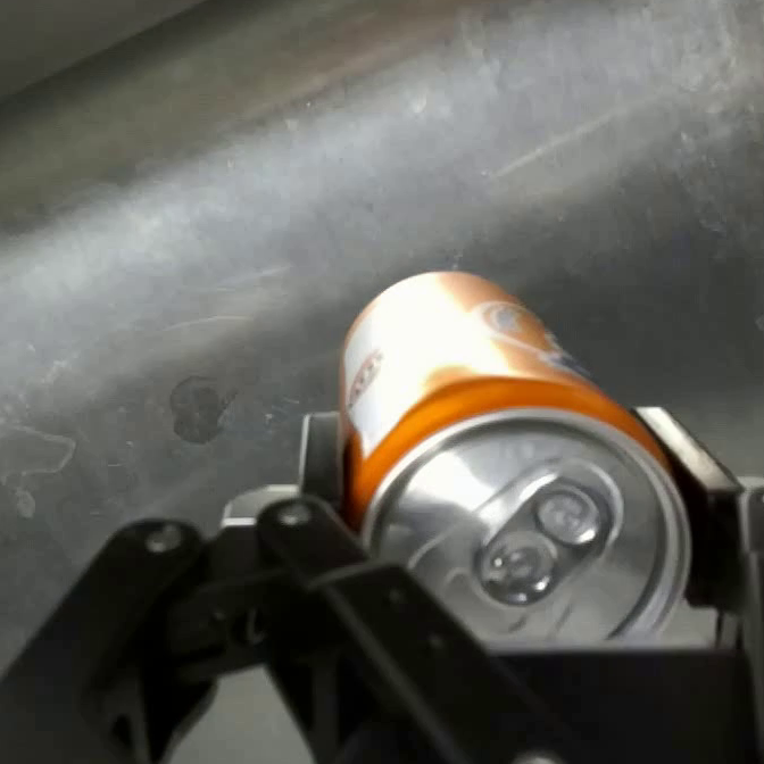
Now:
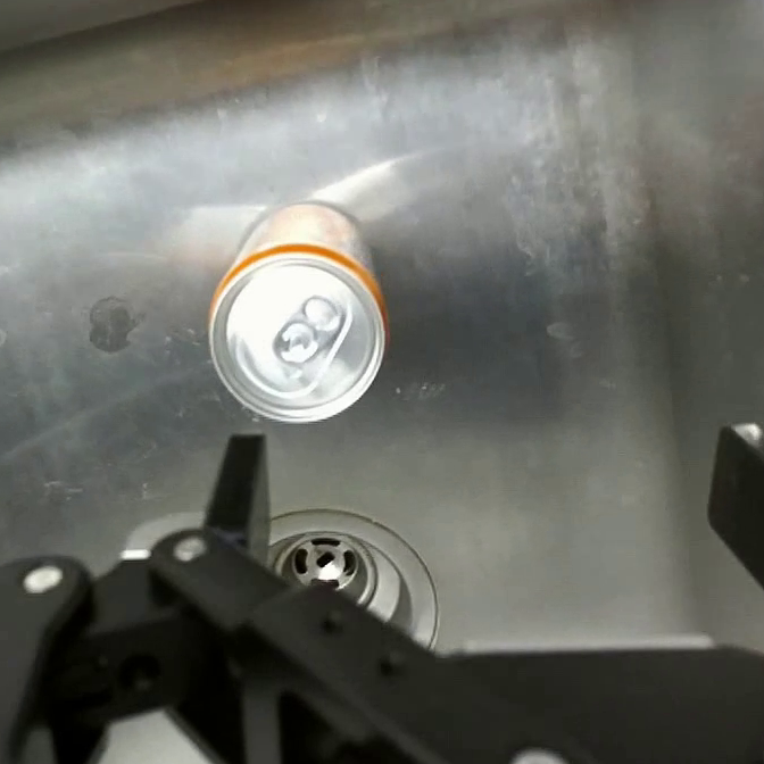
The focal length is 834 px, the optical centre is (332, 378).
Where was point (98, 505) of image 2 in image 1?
hidden
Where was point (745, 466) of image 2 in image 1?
on the gripper
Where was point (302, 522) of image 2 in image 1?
hidden
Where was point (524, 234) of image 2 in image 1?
[708, 206]
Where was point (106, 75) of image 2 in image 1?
[142, 104]
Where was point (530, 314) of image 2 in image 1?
[729, 307]
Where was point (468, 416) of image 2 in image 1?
hidden
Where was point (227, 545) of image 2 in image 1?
on the gripper
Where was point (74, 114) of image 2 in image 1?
[111, 160]
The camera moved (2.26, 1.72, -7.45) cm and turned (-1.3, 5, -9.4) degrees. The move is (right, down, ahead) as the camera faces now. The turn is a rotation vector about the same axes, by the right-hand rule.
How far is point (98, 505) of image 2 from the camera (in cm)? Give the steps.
Match in image 1: hidden, so can't triangulate
Estimated depth: about 38.2 cm
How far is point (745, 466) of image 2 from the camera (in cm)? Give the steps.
Match in image 1: it moves with the camera, so can't triangulate
Estimated depth: about 14.9 cm
